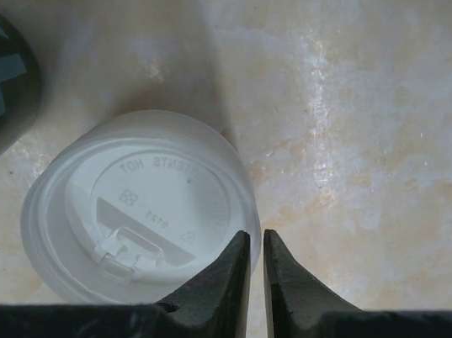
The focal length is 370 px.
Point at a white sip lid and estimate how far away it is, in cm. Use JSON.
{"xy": [140, 203], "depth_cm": 15.1}
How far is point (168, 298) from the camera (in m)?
0.084
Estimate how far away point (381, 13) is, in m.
0.168
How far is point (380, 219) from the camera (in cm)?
21.7
